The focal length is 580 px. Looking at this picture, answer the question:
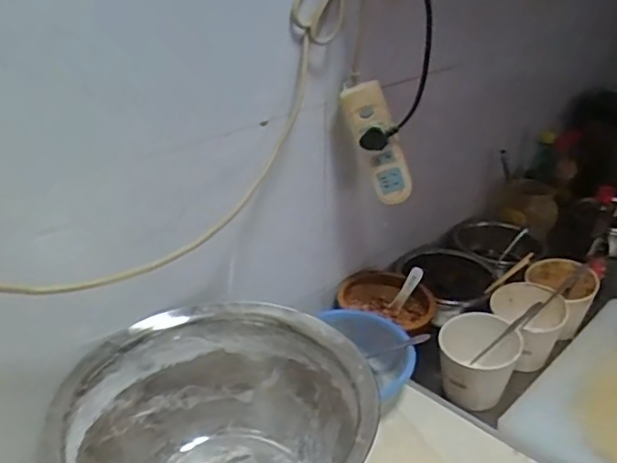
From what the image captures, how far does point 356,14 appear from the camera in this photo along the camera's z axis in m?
0.756

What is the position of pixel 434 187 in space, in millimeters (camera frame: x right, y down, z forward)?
(236, -83, 1097)

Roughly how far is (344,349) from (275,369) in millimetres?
129

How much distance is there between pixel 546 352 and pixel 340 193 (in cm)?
40.5

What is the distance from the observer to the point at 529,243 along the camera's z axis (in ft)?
3.838

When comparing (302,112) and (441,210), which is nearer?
(302,112)

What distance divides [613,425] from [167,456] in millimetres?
582

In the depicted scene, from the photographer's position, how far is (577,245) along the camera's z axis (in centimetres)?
113.0

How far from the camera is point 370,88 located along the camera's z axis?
0.743m

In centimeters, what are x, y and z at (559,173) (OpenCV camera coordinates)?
(56.2, -13.0, 130.8)

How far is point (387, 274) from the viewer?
0.973 metres

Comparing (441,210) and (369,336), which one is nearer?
(369,336)

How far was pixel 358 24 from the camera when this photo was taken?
30.27 inches

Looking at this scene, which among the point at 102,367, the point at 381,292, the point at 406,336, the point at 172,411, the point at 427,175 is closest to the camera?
the point at 102,367

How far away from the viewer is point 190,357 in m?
0.726

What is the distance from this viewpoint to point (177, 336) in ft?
2.294

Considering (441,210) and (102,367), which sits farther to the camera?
(441,210)

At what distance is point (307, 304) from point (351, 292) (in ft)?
0.256

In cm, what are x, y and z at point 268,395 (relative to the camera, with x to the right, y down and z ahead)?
(-4.9, 20.4, 72.6)

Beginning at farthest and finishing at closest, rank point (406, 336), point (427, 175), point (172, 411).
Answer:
point (427, 175), point (406, 336), point (172, 411)

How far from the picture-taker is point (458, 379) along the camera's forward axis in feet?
2.665

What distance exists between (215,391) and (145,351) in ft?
0.357

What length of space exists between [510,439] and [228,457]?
347mm
